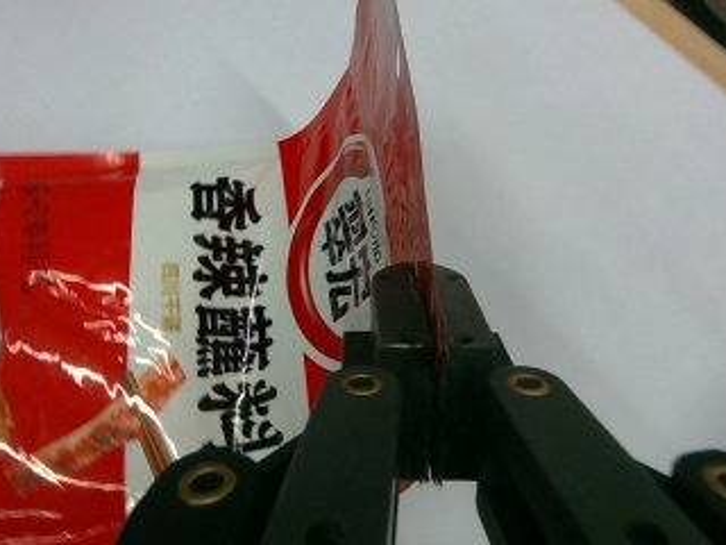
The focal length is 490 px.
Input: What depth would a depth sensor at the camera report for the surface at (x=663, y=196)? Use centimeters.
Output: approximately 26.8 cm
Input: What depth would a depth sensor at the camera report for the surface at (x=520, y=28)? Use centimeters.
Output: approximately 31.1 cm
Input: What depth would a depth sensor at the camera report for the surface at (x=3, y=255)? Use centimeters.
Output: approximately 18.1 cm
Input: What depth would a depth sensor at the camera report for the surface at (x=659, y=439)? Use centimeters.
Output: approximately 20.3 cm
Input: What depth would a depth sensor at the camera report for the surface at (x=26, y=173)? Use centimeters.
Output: approximately 19.7 cm
